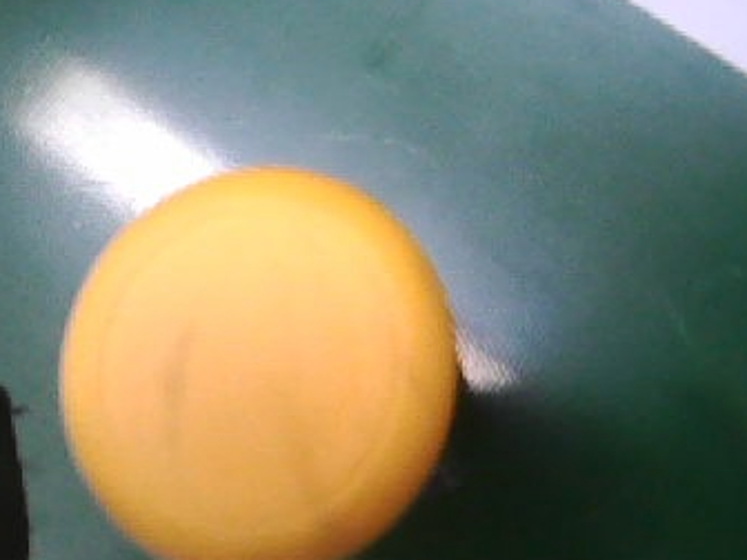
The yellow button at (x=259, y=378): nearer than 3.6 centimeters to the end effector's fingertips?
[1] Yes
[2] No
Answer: 1
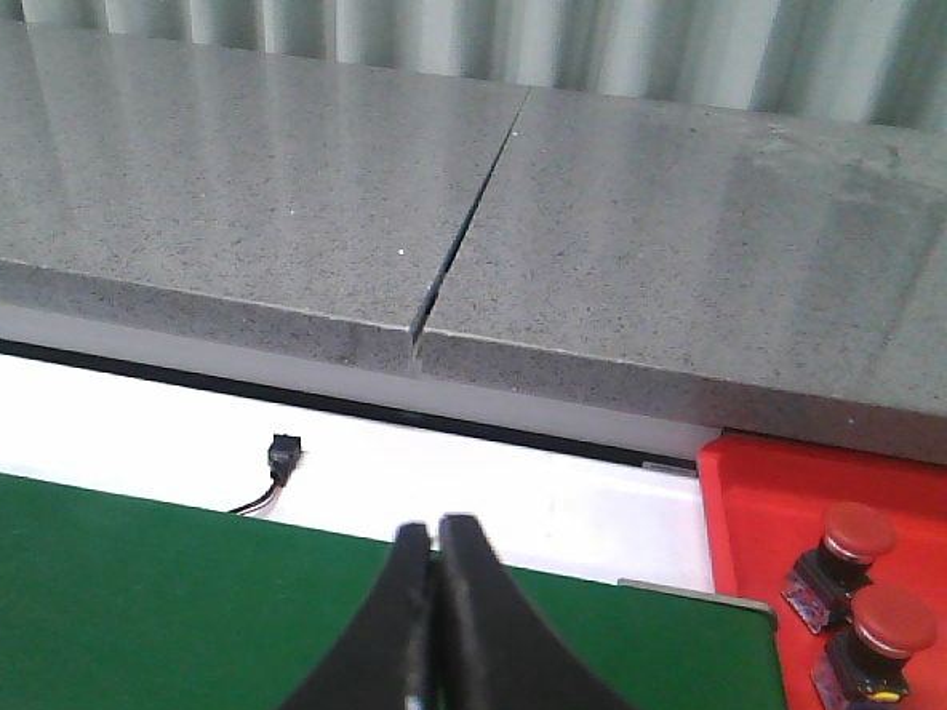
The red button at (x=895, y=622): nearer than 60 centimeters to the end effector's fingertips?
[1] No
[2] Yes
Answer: 2
